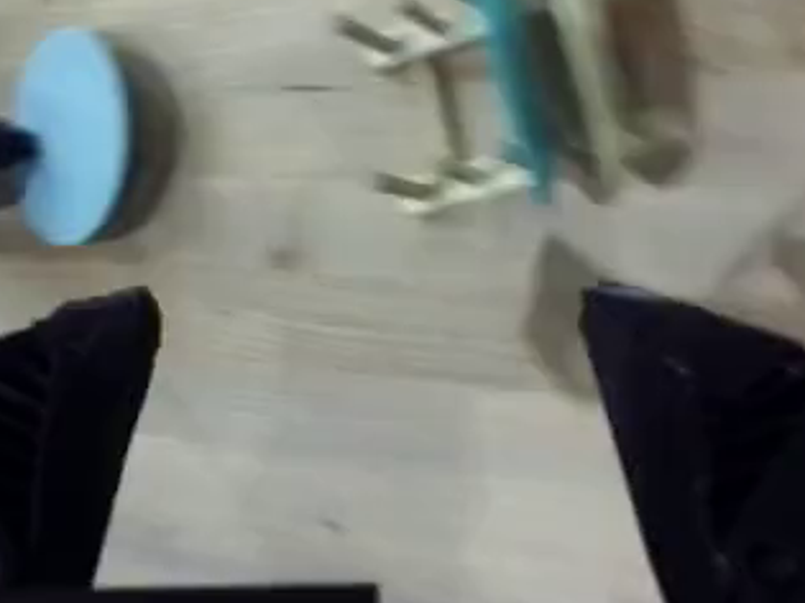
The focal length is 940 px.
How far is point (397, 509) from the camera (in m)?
0.439
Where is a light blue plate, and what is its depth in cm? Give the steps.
Location: (72, 88)
Edge pixels: (72, 29), (72, 244)
Size in the image = 244 - 29 = 215 px
True size ≈ 11.4 cm
Depth = focal length × true size / size in the image = 940 × 11.4 / 215 = 49.8 cm
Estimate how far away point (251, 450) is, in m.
0.472
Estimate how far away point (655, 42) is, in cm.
39.1
